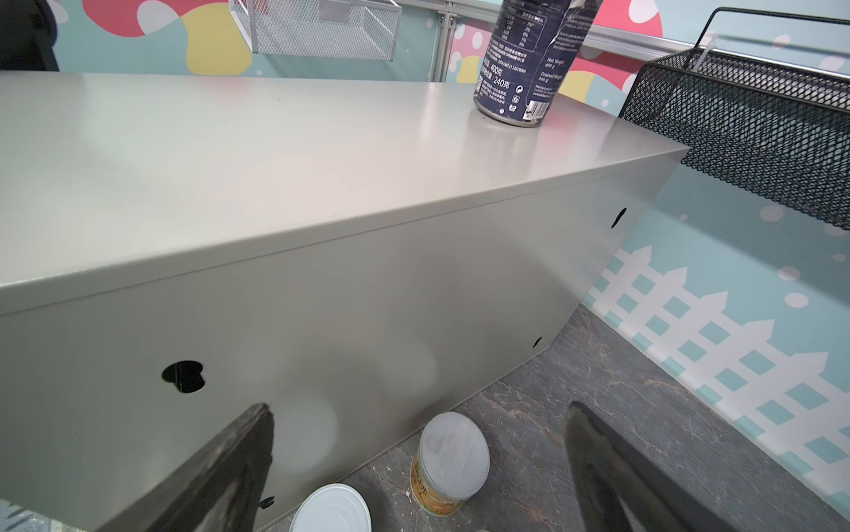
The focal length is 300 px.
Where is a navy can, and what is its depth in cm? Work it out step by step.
Pixel: (541, 28)
Edges: (491, 39), (570, 67)
Size in pixels = sqrt((570 - 491)**2 + (67 - 39)**2) = 84 px
Real size ~ 7.0 cm
Distance = focal length * real size / size in pixels = 300 * 7.0 / 84 = 25.0 cm
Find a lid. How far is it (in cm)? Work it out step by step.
Pixel: (453, 446)
Edges: (425, 472), (484, 439)
Size in pixels = sqrt((484 - 425)**2 + (472 - 439)**2) = 68 px
Real size ~ 7.3 cm
Distance = focal length * real size / size in pixels = 300 * 7.3 / 68 = 32.2 cm
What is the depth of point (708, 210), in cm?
47.3
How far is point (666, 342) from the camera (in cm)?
56.4
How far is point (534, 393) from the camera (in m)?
0.47
